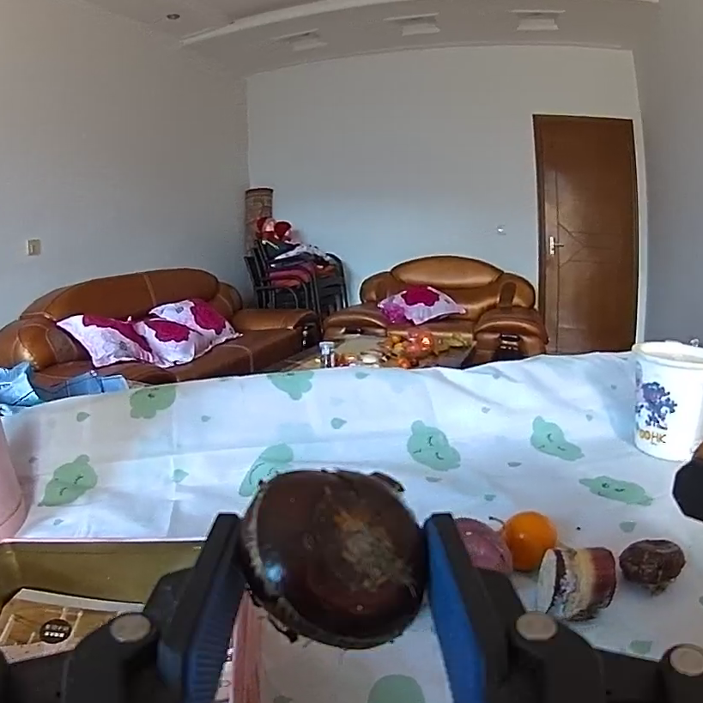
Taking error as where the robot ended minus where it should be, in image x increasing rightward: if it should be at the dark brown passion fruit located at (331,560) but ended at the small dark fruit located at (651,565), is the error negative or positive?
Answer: Positive
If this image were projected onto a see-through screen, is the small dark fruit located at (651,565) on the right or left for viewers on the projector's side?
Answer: Right
